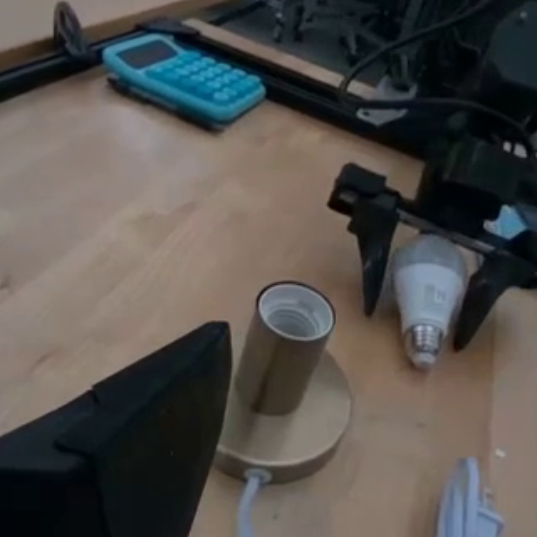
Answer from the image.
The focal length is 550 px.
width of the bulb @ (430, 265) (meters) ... 0.043
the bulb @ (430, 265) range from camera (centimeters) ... 39.8
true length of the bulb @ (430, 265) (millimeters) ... 98
